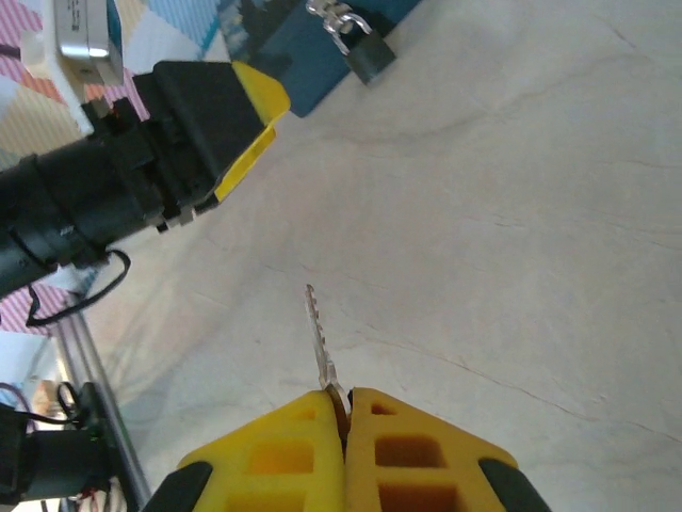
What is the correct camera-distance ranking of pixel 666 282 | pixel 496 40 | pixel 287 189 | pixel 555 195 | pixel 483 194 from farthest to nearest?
1. pixel 287 189
2. pixel 496 40
3. pixel 483 194
4. pixel 555 195
5. pixel 666 282

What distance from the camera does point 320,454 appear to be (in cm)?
6.5

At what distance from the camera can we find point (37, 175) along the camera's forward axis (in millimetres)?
197

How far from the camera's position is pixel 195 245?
444mm

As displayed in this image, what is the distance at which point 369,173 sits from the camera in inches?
12.17

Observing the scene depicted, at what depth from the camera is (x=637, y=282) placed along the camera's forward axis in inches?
7.20

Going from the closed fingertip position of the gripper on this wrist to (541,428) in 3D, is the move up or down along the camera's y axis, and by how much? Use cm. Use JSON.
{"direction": "down", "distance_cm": 4.3}

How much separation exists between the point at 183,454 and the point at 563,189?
0.35 metres

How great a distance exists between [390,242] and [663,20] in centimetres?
18.1

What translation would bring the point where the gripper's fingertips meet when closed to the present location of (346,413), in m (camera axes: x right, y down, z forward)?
(0.001, -0.006, -0.014)

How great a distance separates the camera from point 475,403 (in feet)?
0.70

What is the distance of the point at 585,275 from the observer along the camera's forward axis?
197mm

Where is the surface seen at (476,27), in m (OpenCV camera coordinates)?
(0.096, -0.157, 0.283)

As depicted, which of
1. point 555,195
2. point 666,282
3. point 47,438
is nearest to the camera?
point 666,282

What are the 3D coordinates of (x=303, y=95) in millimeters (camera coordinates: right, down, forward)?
(-28, -140, 360)

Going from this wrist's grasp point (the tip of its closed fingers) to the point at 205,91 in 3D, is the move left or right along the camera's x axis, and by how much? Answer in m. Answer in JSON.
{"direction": "left", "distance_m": 0.063}

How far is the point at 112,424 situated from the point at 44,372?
0.27 meters

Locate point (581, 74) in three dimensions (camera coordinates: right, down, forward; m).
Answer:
(0.134, -0.100, 0.227)

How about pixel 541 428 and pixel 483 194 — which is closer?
pixel 541 428

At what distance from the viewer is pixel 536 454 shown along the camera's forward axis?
18.9 cm

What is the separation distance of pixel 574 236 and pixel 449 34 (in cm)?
17.9

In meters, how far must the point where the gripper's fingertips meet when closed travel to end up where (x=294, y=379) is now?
0.21

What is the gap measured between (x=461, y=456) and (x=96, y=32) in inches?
10.02

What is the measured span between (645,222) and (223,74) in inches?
8.19

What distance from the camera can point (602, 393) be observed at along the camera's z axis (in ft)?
0.59

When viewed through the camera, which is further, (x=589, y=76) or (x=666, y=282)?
(x=589, y=76)
